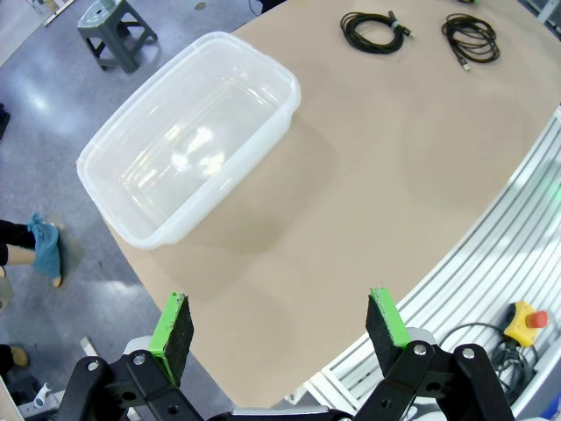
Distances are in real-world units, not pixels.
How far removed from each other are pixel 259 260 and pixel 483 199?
1.322ft

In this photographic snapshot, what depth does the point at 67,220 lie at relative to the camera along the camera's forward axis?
1.528m

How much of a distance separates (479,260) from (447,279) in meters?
0.093

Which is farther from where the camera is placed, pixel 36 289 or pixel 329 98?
pixel 36 289

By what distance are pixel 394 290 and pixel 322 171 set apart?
0.224 m

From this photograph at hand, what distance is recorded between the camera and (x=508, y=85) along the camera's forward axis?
0.522 m

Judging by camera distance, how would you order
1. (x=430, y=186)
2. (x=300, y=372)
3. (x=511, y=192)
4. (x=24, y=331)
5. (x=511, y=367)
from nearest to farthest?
(x=300, y=372) < (x=430, y=186) < (x=511, y=367) < (x=511, y=192) < (x=24, y=331)

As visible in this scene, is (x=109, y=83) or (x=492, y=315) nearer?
(x=492, y=315)

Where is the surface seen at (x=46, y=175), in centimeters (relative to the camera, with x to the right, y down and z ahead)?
(-144.8, -25.6, 160.1)

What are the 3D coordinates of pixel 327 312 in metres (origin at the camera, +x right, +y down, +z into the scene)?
(0.074, 0.146, 0.465)

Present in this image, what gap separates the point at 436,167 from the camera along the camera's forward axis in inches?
19.60

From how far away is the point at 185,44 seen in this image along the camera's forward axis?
1.701m

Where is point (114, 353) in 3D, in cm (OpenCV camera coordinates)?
(-83.9, 69.4, 136.9)

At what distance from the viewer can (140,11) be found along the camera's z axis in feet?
5.984

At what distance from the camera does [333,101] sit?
0.539m

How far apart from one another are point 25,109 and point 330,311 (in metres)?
2.563

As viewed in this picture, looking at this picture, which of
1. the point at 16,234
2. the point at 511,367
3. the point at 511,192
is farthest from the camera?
the point at 16,234

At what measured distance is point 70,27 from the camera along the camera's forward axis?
1.901 m

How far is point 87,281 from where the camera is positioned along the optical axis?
1.453m

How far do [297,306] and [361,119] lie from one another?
13.10 inches

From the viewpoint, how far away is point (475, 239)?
608 mm

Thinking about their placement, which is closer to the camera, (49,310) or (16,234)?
(16,234)

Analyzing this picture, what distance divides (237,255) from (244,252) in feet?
0.041
